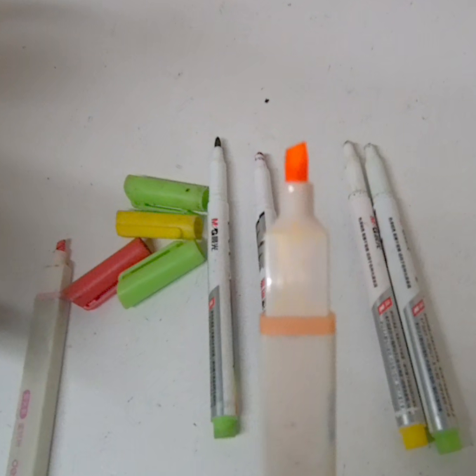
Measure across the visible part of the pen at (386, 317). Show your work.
Real size ≈ 12.9 cm
Opposite edges: (345, 143), (417, 447)
Apparent size = √((417 − 345)² + (447 − 143)²) = 312 px
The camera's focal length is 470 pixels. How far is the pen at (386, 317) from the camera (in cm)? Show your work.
Distance from the camera = focal length × real size ÷ apparent size = 470 × 12.9 ÷ 312 = 19.4 cm
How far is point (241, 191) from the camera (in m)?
0.23
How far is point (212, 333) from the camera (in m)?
0.20
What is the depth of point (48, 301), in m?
0.22
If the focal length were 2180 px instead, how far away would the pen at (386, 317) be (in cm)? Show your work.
Distance from the camera = focal length × real size ÷ apparent size = 2180 × 12.9 ÷ 312 = 90.1 cm
